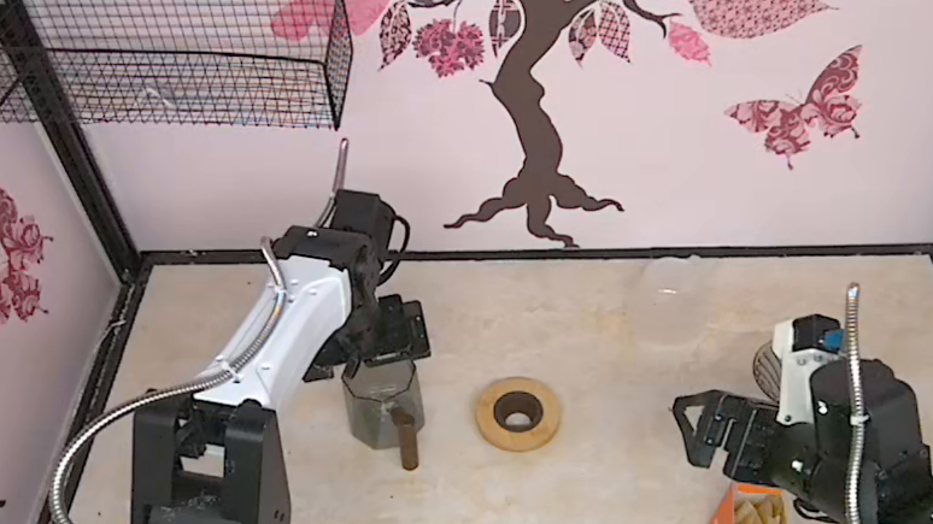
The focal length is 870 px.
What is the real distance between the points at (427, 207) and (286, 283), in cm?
55.0
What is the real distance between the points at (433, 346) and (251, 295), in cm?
27.0
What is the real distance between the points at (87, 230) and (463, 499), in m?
0.63
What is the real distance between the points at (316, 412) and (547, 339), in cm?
31.0
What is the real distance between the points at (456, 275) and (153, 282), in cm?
41.5
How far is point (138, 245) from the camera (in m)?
1.25
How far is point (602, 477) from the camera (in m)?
1.01
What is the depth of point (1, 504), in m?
0.97
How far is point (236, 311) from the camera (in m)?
1.17
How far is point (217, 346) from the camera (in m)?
1.14
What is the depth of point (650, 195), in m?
1.23
